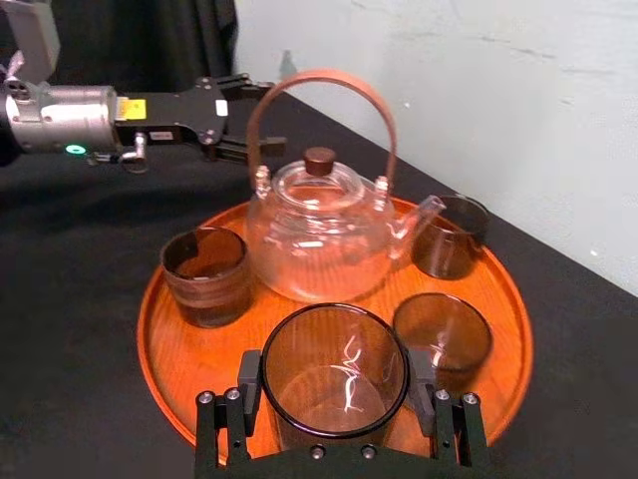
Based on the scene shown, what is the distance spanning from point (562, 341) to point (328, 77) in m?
0.287

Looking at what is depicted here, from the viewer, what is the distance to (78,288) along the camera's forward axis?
14.82 inches

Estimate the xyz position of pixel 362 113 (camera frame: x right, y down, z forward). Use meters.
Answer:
(0.069, -0.223, 0.661)

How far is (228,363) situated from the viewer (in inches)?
12.12

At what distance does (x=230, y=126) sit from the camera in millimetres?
687

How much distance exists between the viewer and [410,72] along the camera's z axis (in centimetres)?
53.7

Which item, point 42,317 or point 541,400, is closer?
point 541,400

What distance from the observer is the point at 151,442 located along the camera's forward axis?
0.263 metres

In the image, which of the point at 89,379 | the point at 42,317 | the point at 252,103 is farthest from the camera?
the point at 252,103

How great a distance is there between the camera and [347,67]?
0.652 metres

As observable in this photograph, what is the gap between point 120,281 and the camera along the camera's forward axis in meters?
0.384

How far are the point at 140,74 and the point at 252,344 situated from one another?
34.56 inches

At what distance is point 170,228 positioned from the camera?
45.5 cm

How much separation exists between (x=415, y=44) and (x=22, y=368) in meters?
0.550

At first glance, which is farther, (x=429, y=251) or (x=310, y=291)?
(x=429, y=251)

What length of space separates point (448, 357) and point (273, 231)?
17.3 centimetres

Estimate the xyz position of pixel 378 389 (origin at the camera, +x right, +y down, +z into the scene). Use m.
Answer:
(0.029, 0.072, 0.196)

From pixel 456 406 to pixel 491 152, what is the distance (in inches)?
15.62

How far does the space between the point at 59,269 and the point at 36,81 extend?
184 mm

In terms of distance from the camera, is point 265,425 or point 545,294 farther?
point 545,294

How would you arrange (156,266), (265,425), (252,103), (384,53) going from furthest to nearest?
(252,103), (384,53), (156,266), (265,425)

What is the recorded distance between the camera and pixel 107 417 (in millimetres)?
277

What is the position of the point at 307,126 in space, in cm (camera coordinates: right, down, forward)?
(-2.4, -21.2, 69.7)
